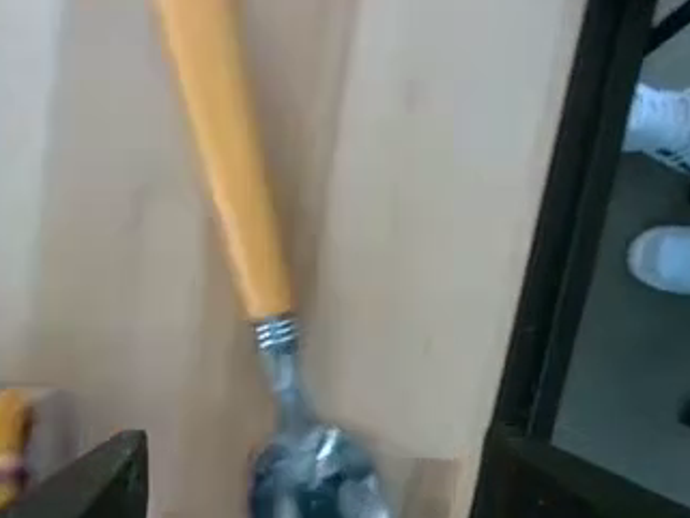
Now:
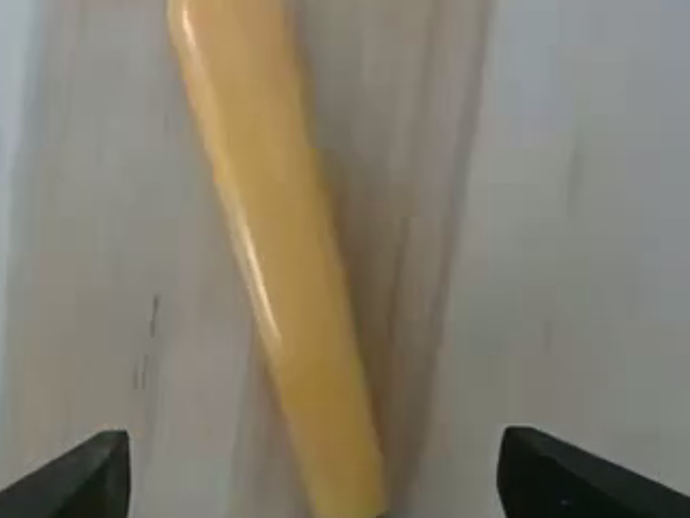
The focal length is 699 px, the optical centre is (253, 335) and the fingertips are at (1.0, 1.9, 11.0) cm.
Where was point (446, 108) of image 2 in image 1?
[329, 53]
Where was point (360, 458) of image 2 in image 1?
[276, 273]
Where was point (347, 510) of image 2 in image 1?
[268, 306]
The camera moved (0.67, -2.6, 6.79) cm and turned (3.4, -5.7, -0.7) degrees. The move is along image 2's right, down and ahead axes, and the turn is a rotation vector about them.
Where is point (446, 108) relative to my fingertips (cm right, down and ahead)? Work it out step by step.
Match in image 1: (329, 53)
Lens distortion: small
With the camera's turn undone = (329, 53) rotated by (-3.4, 5.7, 0.7) degrees = (401, 97)
Disparity in x = 401 − 446 = -45 px
Pixels from centre = 401 − 253 = 148 px
Depth = (focal length × move right − pixels from centre × move ahead) ÷ disparity = (699 × 0.67 − 148 × 6.79) ÷ (-45) = (468.33 − 1004.92) ÷ (-45) = -536.59 ÷ (-45) = 11.9 cm
Right of the camera = (x − centre x) × depth ÷ focal length = (446 − 253) × 11.9 ÷ 699 = 3.3 cm
Down from the camera = (y − centre y) × depth ÷ focal length = (108 − 335) × 11.9 ÷ 699 = -3.9 cm
Offset = (right, down, depth) − fingertips = (3.3, -3.9, 11.9) − (1.0, 1.9, 11.0) = (2.3, -5.8, 0.9) cm
Between the fingers? no
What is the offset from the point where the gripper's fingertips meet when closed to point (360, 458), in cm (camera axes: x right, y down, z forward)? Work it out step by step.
Match in image 1: (276, 273)
Lens distortion: small
With the camera's turn undone = (276, 273) rotated by (-3.4, 5.7, 0.7) degrees = (346, 315)
Disparity in y = 315 − 458 = -143 px
Pixels from centre = 315 − 335 = -20 px
Depth = (focal length × move down − pixels from centre × move ahead) ÷ disparity = (699 × (-2.6) − (-20) × 6.79) ÷ (-143) = (-1817.4 − (-135.8)) ÷ (-143) = -1681.6 ÷ (-143) = 11.8 cm
Right of the camera = (x − centre x) × depth ÷ focal length = (360 − 253) × 11.8 ÷ 699 = 1.8 cm
Down from the camera = (y − centre y) × depth ÷ focal length = (458 − 335) × 11.8 ÷ 699 = 2.1 cm
Offset = (right, down, depth) − fingertips = (1.8, 2.1, 11.8) − (1.0, 1.9, 11.0) = (0.8, 0.2, 0.8) cm
Between the fingers? maybe
